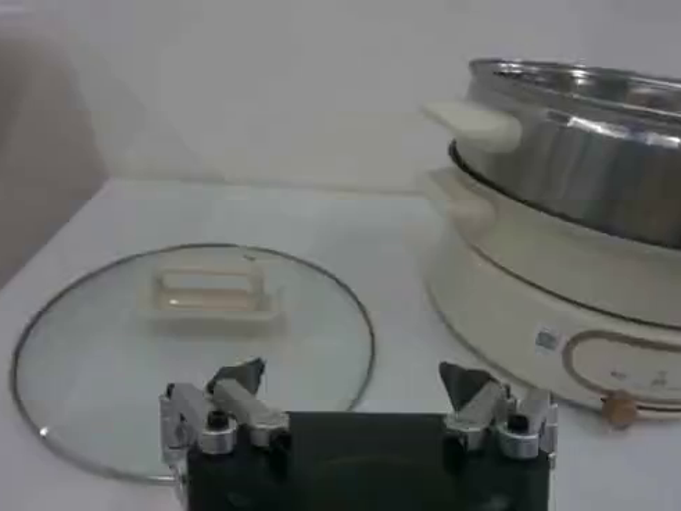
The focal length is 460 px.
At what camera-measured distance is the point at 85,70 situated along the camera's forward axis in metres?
0.591

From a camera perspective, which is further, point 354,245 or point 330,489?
point 354,245

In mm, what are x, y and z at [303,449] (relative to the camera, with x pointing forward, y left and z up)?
(118, 10, -50)

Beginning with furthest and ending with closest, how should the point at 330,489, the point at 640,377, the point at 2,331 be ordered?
the point at 2,331, the point at 640,377, the point at 330,489

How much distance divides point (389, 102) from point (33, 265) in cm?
47.1

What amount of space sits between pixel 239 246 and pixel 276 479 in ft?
1.416

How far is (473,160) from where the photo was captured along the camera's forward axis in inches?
14.37

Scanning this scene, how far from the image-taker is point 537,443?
121 millimetres

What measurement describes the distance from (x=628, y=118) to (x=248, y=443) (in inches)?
10.86

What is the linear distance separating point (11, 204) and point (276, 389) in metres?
0.584

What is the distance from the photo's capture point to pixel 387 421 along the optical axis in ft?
0.427

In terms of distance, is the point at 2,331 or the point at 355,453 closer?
the point at 355,453

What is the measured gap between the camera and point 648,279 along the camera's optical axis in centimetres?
29.8

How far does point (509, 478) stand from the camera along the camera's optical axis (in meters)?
0.113

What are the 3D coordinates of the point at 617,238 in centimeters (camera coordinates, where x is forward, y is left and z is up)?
(28.9, -17.4, 1.1)

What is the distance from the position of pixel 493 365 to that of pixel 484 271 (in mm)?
85

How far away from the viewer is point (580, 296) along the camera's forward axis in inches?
12.73

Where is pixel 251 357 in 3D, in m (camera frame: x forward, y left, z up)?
(0.372, 0.073, -0.083)

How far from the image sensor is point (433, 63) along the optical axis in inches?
23.95

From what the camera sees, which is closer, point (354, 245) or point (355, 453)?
point (355, 453)

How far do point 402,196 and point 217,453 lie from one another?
23.93 inches

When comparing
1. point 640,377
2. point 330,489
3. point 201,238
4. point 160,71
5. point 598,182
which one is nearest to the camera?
point 330,489

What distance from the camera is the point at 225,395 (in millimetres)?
138
